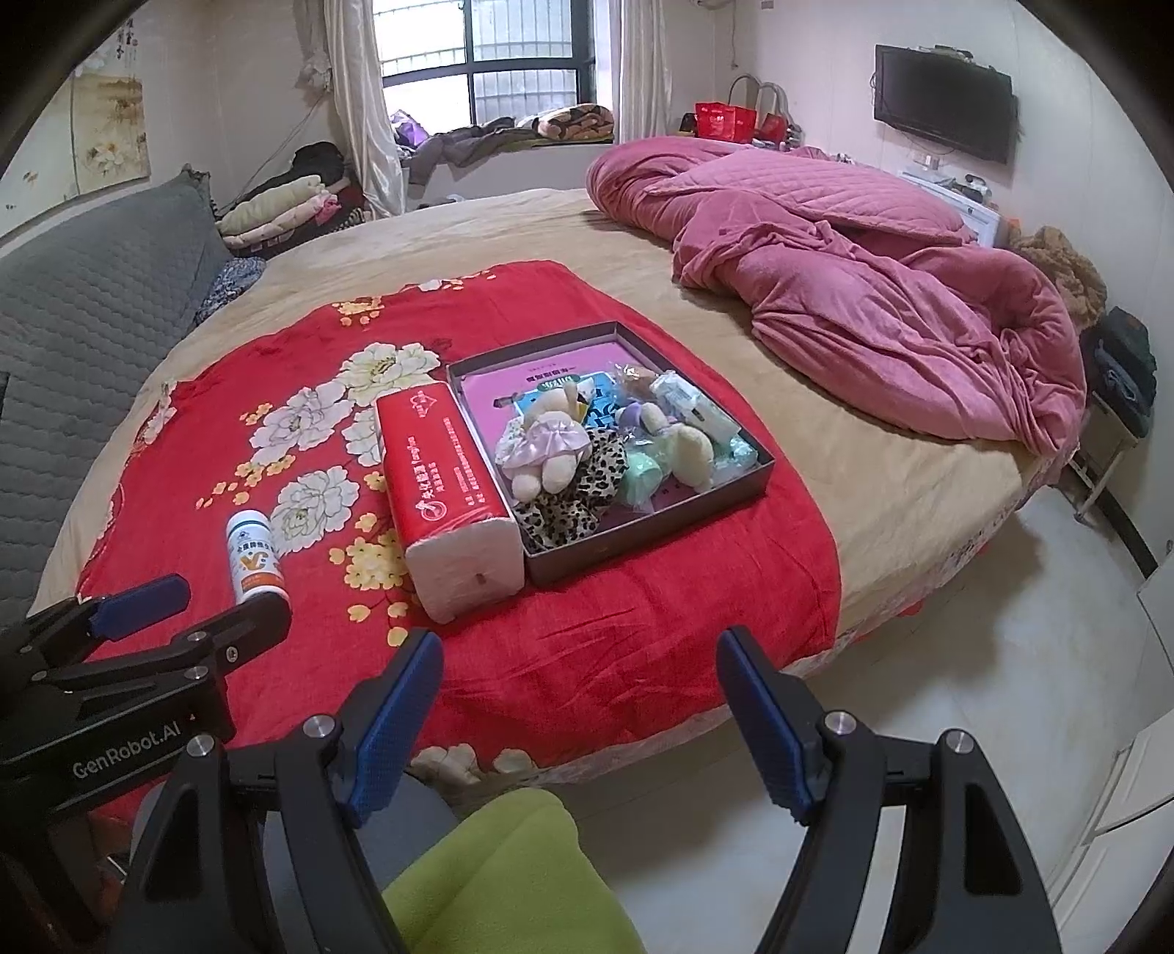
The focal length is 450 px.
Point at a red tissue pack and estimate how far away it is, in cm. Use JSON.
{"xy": [441, 485], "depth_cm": 28.6}
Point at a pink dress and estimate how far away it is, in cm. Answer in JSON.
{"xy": [544, 452], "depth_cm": 31.3}
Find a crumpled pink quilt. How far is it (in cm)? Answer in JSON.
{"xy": [844, 279], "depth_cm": 45.1}
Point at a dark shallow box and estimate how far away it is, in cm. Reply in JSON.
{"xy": [760, 470], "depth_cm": 35.5}
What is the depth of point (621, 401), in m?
0.443
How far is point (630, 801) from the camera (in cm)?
61.8
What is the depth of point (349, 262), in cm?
101.6
